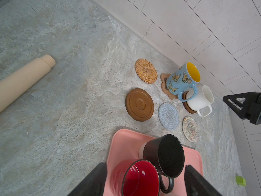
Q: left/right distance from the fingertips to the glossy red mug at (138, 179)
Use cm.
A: 1.7 cm left
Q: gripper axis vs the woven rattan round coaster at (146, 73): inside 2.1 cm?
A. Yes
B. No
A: A.
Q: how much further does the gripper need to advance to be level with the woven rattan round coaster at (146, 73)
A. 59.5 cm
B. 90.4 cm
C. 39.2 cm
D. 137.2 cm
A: C.
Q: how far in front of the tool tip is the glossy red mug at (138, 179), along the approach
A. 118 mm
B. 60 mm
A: A.
